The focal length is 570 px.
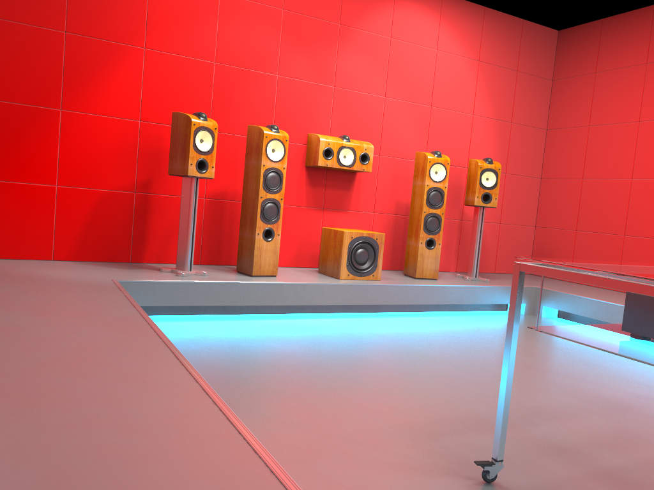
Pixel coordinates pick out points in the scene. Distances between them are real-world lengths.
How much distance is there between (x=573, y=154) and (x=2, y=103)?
485 cm

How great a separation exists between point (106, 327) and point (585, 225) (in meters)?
4.62

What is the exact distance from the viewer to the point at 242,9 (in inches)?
166

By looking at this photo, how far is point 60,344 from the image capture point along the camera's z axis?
6.19ft

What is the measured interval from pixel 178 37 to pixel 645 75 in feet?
12.8

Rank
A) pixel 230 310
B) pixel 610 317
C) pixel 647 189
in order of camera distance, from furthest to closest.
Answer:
pixel 647 189, pixel 610 317, pixel 230 310

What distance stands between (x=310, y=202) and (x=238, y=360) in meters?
2.12

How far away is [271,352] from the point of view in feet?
9.66

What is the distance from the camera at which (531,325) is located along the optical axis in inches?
173

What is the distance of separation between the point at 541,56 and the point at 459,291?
9.17 feet

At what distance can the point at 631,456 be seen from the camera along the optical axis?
2.01 m

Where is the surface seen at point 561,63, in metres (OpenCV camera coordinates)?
(2.35, -1.83, 5.69)

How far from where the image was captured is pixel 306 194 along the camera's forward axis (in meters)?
4.62

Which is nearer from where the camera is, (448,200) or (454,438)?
(454,438)

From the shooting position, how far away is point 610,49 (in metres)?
5.22

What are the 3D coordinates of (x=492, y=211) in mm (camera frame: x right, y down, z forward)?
(1634, -331, 5584)

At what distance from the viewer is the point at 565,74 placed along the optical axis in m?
5.64

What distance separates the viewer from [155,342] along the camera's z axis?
201 centimetres

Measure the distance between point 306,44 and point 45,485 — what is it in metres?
4.02

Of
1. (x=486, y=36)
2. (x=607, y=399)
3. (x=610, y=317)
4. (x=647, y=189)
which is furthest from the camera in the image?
(x=486, y=36)

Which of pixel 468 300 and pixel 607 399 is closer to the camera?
pixel 607 399

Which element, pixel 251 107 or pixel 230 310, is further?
pixel 251 107

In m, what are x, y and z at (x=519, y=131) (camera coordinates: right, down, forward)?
(1.92, -1.13, 5.64)
